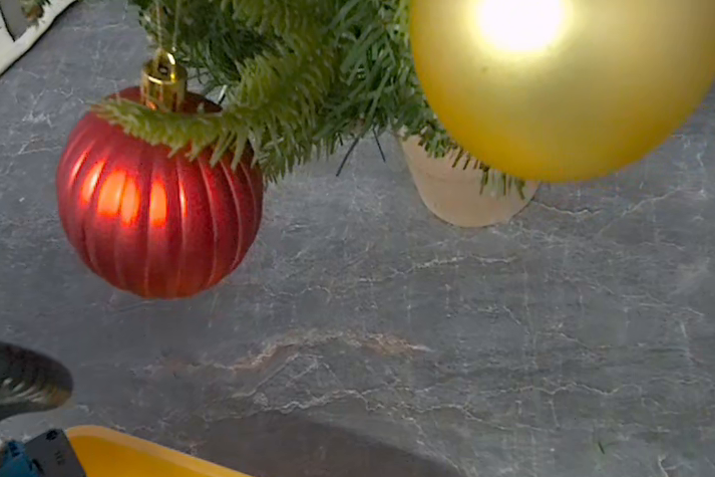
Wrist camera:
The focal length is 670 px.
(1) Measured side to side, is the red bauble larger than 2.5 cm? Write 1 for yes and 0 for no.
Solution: 1
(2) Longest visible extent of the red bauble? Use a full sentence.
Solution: The overall length of the red bauble works out to 5.4 cm.
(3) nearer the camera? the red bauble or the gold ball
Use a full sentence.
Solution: From the camera's viewpoint, the closer of the red bauble and the gold ball is the gold ball.
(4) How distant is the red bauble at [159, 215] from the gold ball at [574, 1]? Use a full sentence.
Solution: The distance separating the gold ball at [574, 1] and the red bauble at [159, 215] is roughly 11.5 cm.
